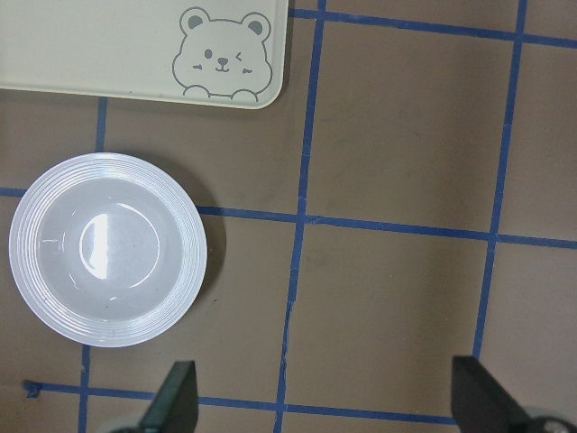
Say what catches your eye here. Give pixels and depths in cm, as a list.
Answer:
- plate [109, 248]: 50.3 cm
- tray [109, 46]: 48.5 cm

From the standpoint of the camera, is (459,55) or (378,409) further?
(378,409)

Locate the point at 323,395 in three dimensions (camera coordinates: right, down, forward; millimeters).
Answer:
(41, 226, 530)

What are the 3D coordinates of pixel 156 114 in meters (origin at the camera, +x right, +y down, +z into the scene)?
(-0.158, -0.121, 0.496)

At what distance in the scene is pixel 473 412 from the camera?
0.422ft

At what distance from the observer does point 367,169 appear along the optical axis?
1.662 ft

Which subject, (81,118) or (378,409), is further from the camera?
(378,409)

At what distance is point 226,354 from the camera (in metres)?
0.52

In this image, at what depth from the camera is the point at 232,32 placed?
0.49 m

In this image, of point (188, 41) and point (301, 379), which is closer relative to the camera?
point (188, 41)

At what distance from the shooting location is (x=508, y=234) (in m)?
0.52

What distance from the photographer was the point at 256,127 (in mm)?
500

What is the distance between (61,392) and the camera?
52.4 cm

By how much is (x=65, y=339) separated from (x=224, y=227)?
242 mm

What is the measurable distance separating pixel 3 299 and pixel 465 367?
1.839ft

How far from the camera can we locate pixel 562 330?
528 mm

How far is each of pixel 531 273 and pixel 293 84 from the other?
375 millimetres

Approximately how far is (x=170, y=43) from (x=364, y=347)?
17.08 inches
